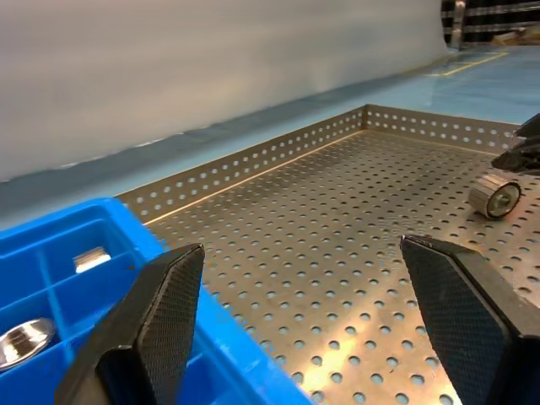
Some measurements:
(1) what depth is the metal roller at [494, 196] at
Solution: 0.285 m.
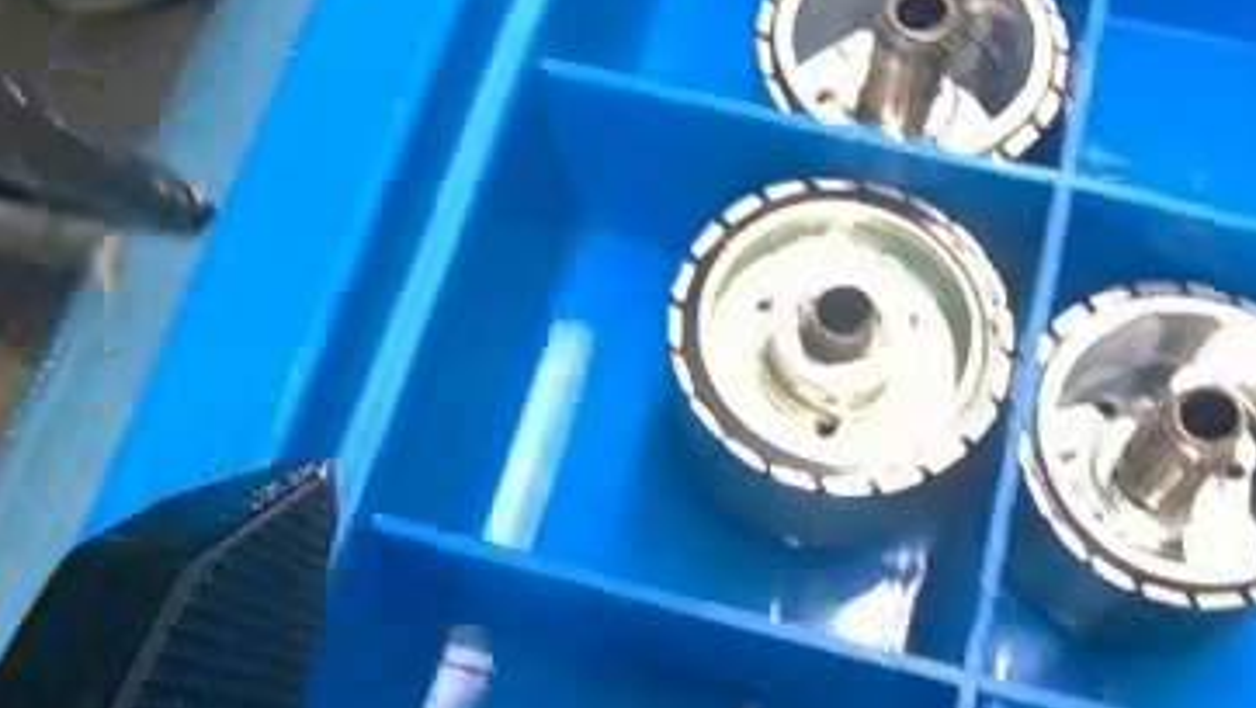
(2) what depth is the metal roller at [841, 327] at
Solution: 0.148 m.
